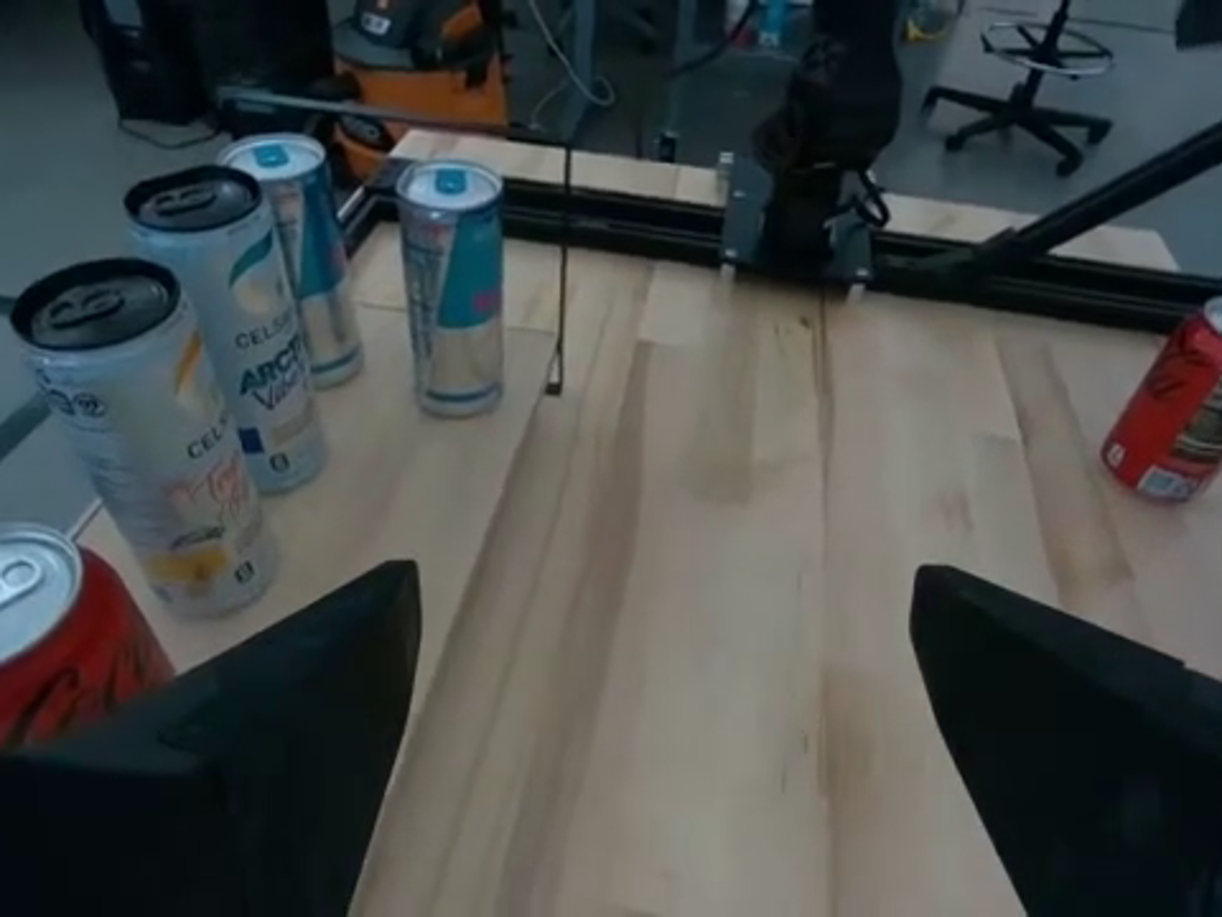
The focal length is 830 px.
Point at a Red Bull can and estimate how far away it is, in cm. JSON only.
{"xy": [446, 194], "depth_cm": 39.9}
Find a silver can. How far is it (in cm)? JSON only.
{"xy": [204, 225], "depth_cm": 32.7}
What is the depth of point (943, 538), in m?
0.50
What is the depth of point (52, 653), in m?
0.23
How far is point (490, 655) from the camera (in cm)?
42.5
